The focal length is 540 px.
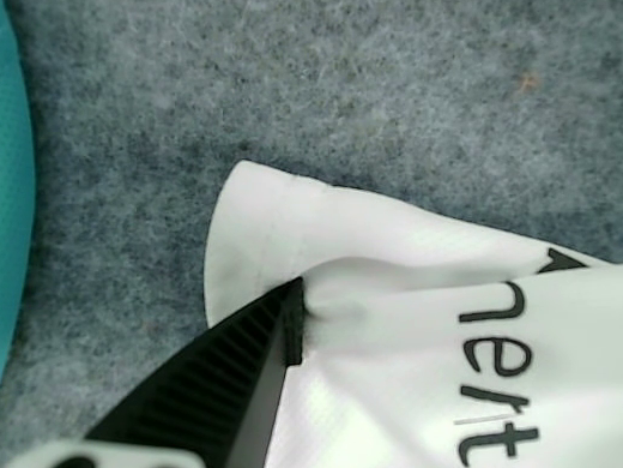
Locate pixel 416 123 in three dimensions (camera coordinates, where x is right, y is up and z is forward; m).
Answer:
(0.022, 0.023, 0.111)

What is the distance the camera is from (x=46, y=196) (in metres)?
0.12

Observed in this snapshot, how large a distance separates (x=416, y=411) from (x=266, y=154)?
2.51 inches

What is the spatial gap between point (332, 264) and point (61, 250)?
0.06 m

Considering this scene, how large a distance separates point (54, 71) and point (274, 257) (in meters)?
0.06

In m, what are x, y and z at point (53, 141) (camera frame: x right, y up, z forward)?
(-0.056, 0.020, 0.119)

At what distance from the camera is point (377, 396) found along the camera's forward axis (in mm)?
119

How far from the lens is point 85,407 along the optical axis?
132mm

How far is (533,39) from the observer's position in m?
0.11

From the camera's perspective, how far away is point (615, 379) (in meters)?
0.11

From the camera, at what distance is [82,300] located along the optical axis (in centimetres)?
12.7

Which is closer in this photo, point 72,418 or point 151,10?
point 151,10

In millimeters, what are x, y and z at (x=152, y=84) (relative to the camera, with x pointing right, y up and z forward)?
(-33, 31, 114)

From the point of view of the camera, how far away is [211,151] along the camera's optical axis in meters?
0.12

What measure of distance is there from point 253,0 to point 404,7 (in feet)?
0.10

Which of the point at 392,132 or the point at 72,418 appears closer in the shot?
the point at 392,132

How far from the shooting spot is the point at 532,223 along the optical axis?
0.11 metres

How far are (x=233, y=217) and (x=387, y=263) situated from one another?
0.04 m

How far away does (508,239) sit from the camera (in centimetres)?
11.3

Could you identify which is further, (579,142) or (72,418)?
(72,418)

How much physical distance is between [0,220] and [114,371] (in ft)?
0.14
